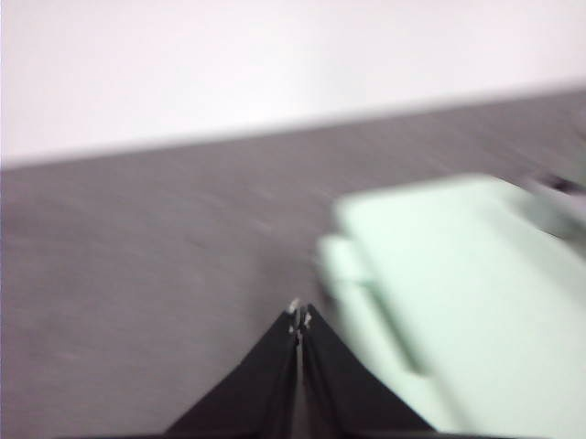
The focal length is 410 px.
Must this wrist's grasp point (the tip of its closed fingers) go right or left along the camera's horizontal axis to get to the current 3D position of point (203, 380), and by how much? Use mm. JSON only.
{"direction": "left", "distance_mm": 75}

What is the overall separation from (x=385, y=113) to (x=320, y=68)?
0.452 ft

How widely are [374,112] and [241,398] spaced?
0.70 meters

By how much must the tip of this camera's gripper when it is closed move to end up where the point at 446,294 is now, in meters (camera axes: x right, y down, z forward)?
(0.092, 0.018, 0.140)

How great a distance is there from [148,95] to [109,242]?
0.880ft

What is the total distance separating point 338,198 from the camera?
20.41 inches

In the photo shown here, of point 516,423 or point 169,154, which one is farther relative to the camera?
point 169,154

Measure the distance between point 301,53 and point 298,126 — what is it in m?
0.11

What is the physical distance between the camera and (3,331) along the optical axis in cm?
37.0

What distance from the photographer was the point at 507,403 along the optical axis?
20.2 cm

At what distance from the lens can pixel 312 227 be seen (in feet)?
1.56

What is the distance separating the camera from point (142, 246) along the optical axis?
46.1cm

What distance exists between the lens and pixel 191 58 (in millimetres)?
616

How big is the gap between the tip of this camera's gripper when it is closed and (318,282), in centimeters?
28.1

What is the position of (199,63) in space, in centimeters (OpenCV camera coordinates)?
(-15.0, -23.3, 62.2)

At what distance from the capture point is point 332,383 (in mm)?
79

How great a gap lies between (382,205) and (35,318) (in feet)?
1.08

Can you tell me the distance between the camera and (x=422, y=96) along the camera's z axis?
2.474 feet

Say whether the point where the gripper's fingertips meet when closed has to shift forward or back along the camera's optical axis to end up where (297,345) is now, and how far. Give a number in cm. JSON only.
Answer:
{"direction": "back", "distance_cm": 1.8}

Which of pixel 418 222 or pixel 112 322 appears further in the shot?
pixel 112 322

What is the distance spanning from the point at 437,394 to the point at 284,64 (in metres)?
0.56

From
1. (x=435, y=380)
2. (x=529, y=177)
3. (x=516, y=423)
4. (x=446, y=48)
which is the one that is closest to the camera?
(x=516, y=423)

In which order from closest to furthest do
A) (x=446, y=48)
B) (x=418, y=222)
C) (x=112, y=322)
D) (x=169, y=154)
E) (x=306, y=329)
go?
(x=306, y=329) < (x=418, y=222) < (x=112, y=322) < (x=169, y=154) < (x=446, y=48)

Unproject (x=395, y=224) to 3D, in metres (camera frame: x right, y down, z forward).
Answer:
(0.075, 0.004, 0.326)

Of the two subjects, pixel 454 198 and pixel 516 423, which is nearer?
pixel 516 423

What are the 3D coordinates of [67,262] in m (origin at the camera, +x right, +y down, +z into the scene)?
(-0.246, 0.046, 0.443)

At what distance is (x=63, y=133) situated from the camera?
0.63 m
